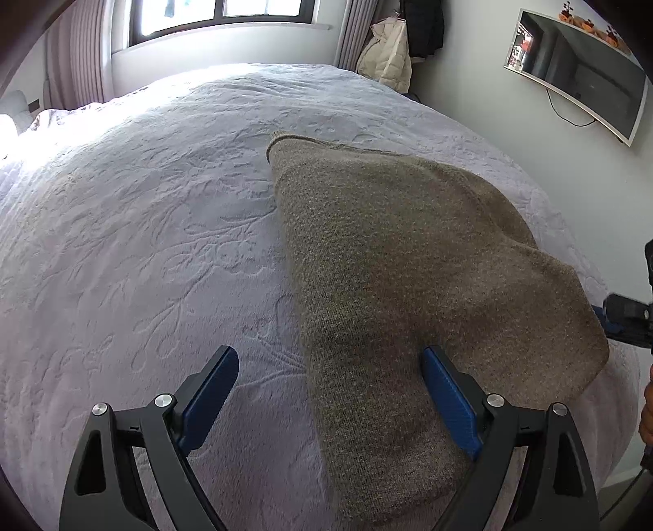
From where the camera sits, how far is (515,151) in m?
0.861

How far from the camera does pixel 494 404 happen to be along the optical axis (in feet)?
0.215

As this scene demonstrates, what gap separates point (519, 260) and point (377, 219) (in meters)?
0.122

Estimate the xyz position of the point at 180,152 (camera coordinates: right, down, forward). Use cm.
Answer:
(-19.1, -16.5, 25.8)

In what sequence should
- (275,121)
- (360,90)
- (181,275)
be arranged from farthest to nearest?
(360,90), (275,121), (181,275)

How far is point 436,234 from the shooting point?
0.522 ft

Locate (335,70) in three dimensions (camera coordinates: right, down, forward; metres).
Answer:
(0.029, -0.873, 0.790)

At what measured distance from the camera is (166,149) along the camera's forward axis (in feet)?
0.888

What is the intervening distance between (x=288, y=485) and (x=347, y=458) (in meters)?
0.032

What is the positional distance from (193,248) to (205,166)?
12.4 centimetres

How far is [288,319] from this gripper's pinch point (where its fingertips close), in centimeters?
2.6

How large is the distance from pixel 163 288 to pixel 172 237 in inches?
1.95

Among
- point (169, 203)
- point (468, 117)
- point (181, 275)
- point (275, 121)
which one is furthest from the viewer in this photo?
point (468, 117)

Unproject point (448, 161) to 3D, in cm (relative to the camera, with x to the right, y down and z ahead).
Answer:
(17.8, -17.6, 31.6)

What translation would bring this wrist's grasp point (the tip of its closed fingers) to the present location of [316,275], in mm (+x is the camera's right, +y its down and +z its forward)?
(-6, -37, 2)

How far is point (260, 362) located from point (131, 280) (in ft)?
0.379

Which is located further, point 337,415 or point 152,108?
point 152,108

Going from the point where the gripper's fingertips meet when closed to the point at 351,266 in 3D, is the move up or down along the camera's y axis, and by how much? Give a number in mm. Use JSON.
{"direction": "up", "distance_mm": 42}

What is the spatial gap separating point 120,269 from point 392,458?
0.209 meters

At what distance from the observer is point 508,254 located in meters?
0.161

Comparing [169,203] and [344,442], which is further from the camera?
[169,203]

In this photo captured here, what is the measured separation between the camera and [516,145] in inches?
33.10

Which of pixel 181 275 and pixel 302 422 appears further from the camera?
pixel 181 275

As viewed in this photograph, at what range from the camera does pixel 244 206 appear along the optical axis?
189 millimetres

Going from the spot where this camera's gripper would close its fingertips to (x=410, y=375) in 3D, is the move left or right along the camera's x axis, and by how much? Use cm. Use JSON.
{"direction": "right", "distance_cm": 3.8}

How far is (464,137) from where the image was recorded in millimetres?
386

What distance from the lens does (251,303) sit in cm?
13.9
